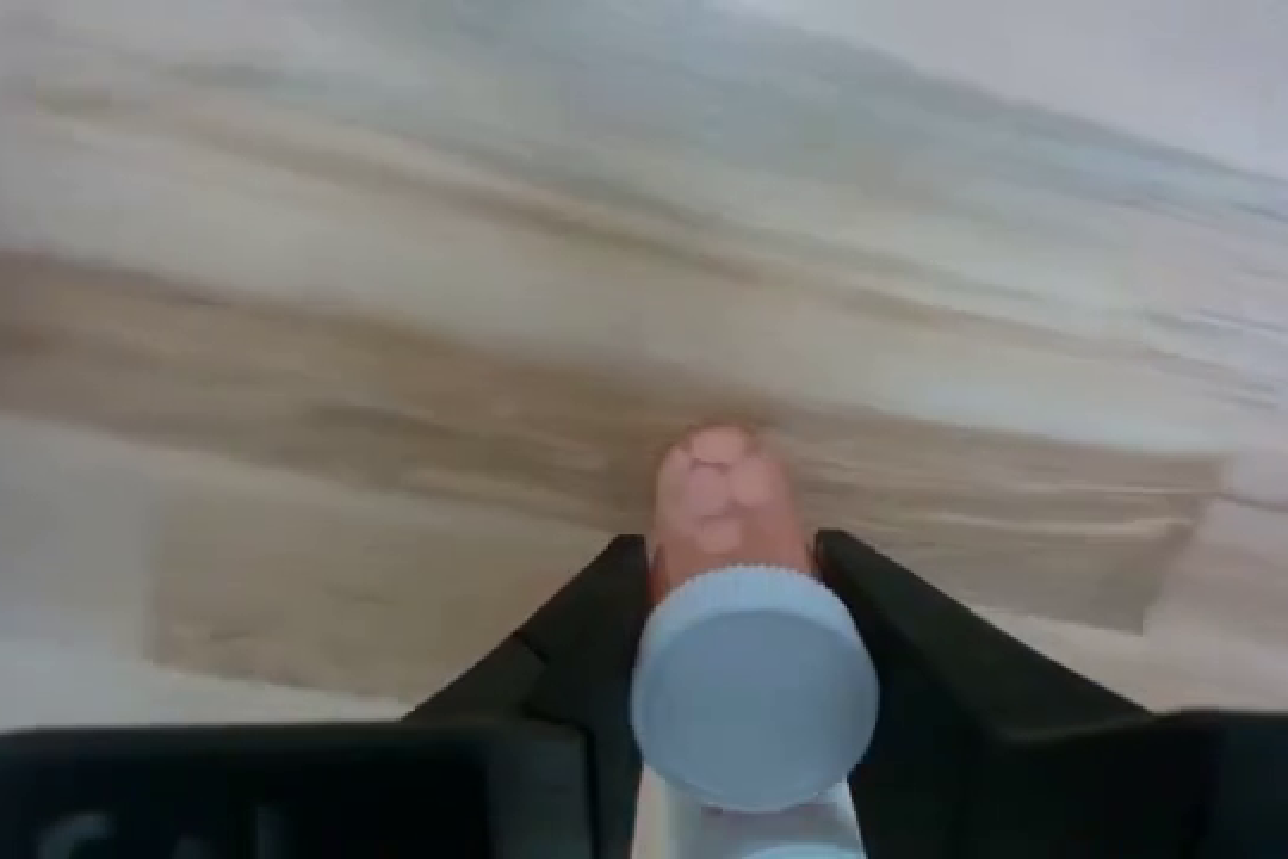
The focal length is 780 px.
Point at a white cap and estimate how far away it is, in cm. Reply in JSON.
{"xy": [754, 683], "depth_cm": 7.7}
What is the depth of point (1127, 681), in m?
0.164
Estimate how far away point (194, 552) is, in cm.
13.6
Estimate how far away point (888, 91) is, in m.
0.123
